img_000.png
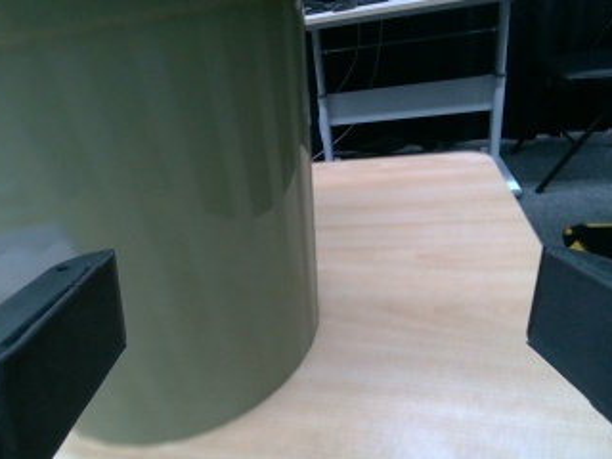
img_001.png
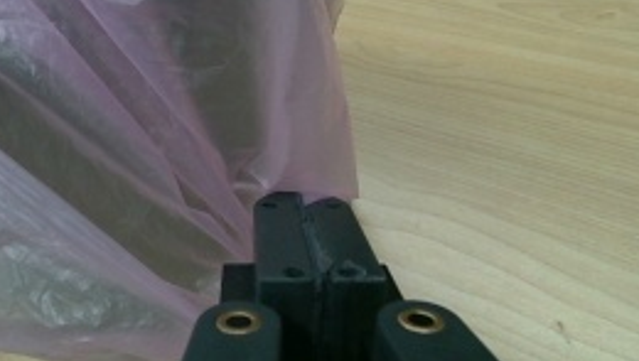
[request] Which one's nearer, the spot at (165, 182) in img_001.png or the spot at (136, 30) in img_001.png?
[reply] Between the spot at (136, 30) in img_001.png and the spot at (165, 182) in img_001.png, the nearer to the camera turns out to be the spot at (136, 30) in img_001.png.
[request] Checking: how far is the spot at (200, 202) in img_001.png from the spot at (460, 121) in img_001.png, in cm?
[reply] The straight-line distance between the spot at (200, 202) in img_001.png and the spot at (460, 121) in img_001.png is 21.0 cm.
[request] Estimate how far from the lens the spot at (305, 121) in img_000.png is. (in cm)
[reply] The spot at (305, 121) in img_000.png appears at a camera distance of 18.0 cm.
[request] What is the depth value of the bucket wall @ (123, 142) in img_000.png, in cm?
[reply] Looking through the camera, the bucket wall @ (123, 142) in img_000.png is about 12.3 cm away.
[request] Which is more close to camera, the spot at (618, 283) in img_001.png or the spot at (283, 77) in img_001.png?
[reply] In the depth comparison of the spot at (618, 283) in img_001.png and the spot at (283, 77) in img_001.png, the closer one is the spot at (283, 77) in img_001.png.
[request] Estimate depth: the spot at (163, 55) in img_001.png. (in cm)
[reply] The estimated depth of the spot at (163, 55) in img_001.png from the camera is 9.8 cm.
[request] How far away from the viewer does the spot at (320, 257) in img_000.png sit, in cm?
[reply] In camera coordinates, the spot at (320, 257) in img_000.png has a depth of 30.3 cm.
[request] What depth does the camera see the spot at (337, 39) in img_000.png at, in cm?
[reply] Along the camera's viewing axis, the spot at (337, 39) in img_000.png is 189.5 cm out.
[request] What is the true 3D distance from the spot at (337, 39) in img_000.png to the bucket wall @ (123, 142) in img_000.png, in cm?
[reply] The straight-line distance between the spot at (337, 39) in img_000.png and the bucket wall @ (123, 142) in img_000.png is 197.2 cm.
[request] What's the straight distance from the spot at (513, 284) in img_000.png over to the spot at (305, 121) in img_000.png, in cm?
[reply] The spot at (305, 121) in img_000.png lies at a distance from the spot at (513, 284) in img_000.png of about 16.3 cm.
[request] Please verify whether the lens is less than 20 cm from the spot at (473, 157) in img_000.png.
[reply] no
